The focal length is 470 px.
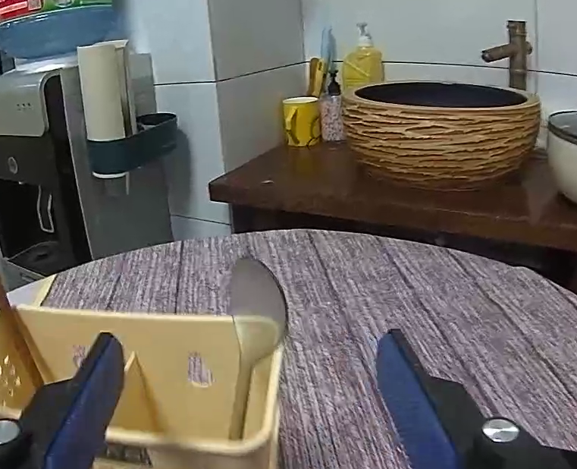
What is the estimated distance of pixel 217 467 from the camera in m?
0.14

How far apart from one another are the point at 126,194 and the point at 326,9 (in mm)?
673

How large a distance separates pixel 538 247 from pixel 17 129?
907 mm

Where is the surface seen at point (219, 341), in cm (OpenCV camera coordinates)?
(-3.0, 4.7, 19.9)

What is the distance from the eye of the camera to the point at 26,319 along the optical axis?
203mm

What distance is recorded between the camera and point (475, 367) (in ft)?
1.21

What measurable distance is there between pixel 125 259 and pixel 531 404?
0.49 meters

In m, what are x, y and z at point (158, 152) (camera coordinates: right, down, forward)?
(-0.240, -0.152, 0.829)

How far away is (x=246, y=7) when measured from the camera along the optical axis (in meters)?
0.89

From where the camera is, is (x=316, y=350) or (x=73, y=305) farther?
(x=73, y=305)

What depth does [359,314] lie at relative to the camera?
0.45 metres

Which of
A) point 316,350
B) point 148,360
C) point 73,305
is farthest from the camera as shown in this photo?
point 73,305

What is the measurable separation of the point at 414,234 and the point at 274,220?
275mm

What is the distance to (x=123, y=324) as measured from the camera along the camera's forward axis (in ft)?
0.66

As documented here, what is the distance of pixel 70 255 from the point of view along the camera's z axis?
2.723 ft

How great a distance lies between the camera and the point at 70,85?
2.330 ft

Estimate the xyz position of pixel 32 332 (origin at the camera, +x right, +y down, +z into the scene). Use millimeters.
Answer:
(-127, 51, 206)

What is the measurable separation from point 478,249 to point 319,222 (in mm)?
278

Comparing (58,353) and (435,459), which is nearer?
(435,459)

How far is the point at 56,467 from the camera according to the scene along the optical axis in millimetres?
71

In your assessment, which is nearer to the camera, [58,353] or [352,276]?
[58,353]

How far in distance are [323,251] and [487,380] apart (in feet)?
0.90

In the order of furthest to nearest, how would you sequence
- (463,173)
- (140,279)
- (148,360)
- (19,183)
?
(19,183) → (463,173) → (140,279) → (148,360)
